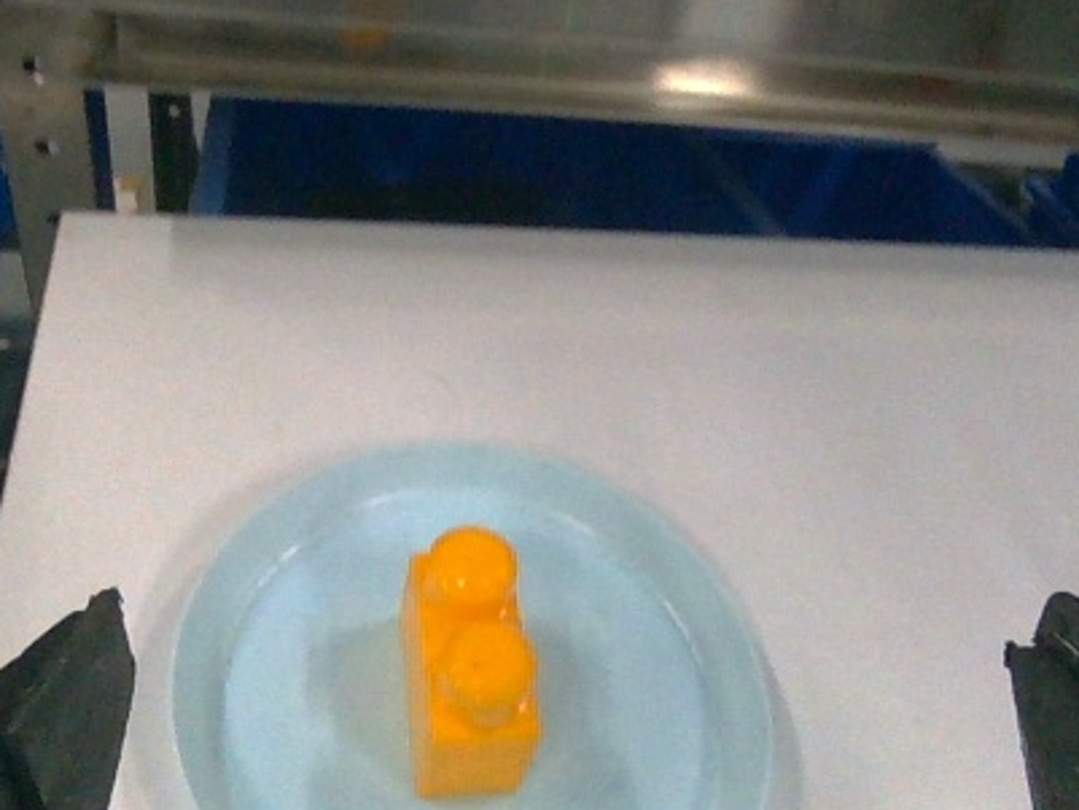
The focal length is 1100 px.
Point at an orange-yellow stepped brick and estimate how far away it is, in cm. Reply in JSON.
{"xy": [466, 649], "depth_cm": 28.7}
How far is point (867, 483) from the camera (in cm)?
44.1
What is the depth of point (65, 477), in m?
0.38
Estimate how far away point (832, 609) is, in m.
0.39
